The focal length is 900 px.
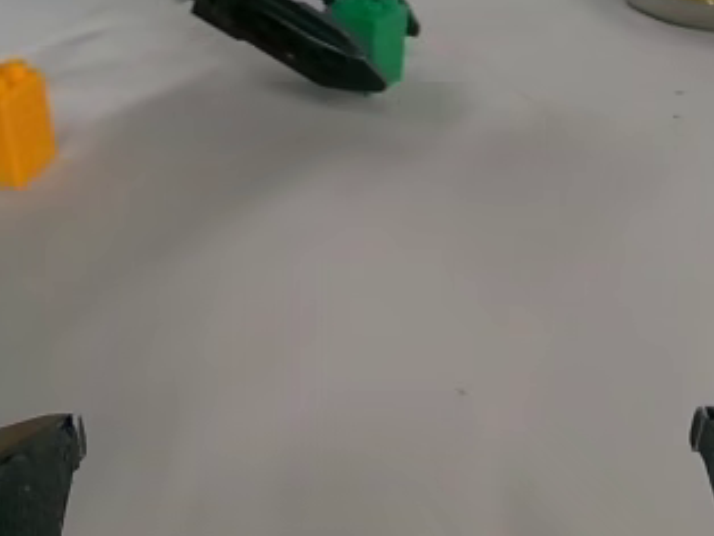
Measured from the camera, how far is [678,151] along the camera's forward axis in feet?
1.412

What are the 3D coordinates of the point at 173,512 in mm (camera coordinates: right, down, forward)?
(-48, 63, 229)

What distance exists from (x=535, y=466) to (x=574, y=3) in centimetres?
42.9

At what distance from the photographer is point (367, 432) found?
257 mm

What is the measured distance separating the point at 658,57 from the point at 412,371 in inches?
13.05

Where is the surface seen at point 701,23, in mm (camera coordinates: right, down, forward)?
(212, -150, 573)

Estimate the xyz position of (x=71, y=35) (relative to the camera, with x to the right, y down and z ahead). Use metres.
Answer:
(-0.150, -0.122, 0.489)

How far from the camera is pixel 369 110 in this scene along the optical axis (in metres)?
0.447

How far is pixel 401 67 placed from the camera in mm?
455

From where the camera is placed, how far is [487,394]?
0.273 metres

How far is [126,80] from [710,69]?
1.045 ft

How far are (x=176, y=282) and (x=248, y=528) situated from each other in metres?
0.115

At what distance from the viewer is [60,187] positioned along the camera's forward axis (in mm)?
363

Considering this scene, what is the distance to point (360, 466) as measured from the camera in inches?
9.67

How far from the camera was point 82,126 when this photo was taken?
408 millimetres

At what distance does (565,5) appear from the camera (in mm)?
597

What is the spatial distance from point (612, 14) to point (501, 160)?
0.230 m

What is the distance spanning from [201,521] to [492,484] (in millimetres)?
79
